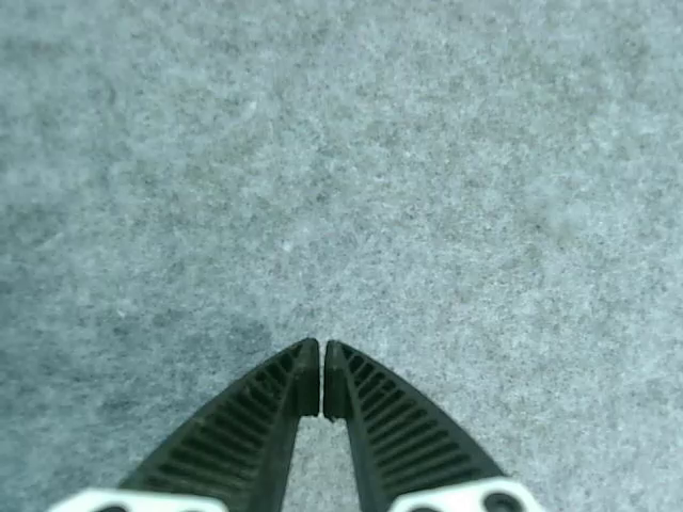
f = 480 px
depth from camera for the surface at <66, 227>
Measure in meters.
About 0.147 m from the camera.
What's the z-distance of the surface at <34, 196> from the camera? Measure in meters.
The surface at <34, 196> sits about 0.148 m away.
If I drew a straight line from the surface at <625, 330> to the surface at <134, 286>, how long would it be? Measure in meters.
Close to 0.171 m.
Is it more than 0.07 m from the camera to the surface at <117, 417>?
yes
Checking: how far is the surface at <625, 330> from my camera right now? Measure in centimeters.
I'd say 17.9 cm.
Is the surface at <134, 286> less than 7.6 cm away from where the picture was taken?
no
